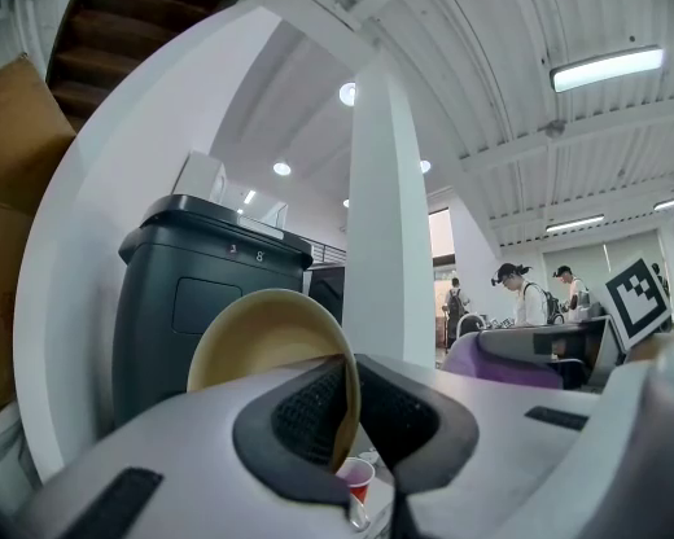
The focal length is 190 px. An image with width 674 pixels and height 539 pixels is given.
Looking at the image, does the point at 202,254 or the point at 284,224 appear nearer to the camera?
the point at 202,254

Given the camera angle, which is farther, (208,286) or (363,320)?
(363,320)

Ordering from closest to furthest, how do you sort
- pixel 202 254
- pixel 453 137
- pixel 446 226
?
pixel 202 254 < pixel 453 137 < pixel 446 226

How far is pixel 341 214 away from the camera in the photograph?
6.682 m

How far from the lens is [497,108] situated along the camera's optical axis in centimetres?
112.9

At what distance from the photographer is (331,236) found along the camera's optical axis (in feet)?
22.791

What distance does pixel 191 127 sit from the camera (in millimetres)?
876

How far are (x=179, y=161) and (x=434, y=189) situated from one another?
17.621ft

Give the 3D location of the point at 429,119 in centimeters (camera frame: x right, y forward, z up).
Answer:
(82.0, 137.9, 134.4)

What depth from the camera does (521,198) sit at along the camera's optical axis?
2.265 m

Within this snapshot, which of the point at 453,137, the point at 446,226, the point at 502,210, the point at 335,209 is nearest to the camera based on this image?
the point at 453,137

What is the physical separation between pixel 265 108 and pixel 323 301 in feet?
13.858

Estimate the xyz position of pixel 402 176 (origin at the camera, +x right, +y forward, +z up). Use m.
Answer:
(0.212, 0.579, 0.302)

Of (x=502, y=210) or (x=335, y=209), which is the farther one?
(x=335, y=209)

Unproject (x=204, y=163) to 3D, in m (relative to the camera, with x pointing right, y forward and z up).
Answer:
(-1.019, 1.226, 0.788)

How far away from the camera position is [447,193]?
4689 millimetres

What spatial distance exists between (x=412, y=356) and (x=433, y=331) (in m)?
0.148

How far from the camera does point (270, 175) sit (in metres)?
4.998

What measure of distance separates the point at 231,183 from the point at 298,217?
223.2 centimetres

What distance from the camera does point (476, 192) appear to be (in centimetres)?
224.1

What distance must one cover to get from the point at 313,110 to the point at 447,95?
9.082 feet

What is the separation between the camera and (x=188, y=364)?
0.361 m

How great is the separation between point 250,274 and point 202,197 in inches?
45.58
